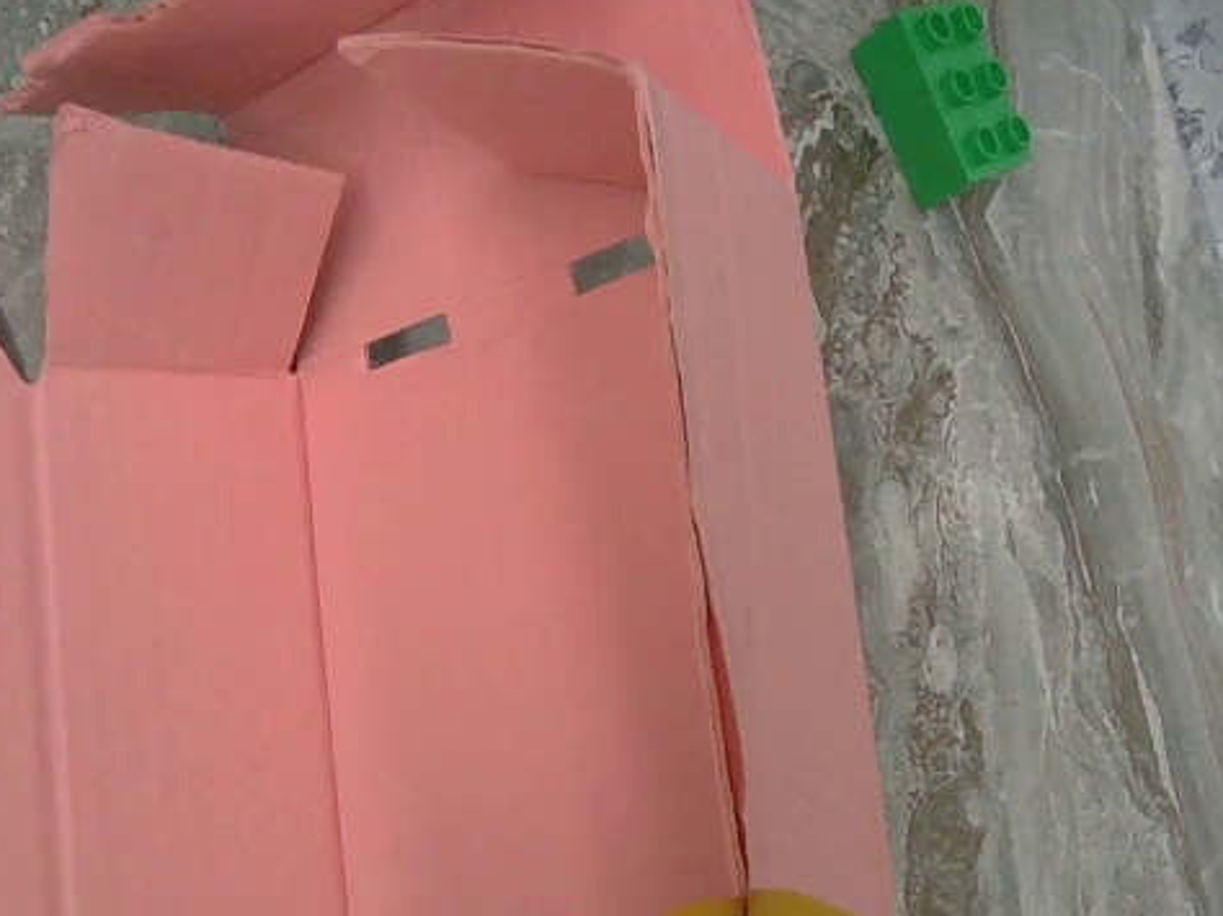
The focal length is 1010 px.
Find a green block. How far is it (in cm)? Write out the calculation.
Location: (940, 86)
Edge pixels: (906, 12), (982, 181)
Span in the image = sqrt((982 - 906)**2 + (181 - 12)**2) = 185 px
Physical span ~ 4.8 cm
Distance from the camera = focal length * physical span / span in the image = 1010 * 4.8 / 185 = 26.2 cm
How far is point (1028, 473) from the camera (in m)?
0.29
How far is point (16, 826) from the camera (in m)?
0.14
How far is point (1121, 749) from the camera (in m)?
0.30
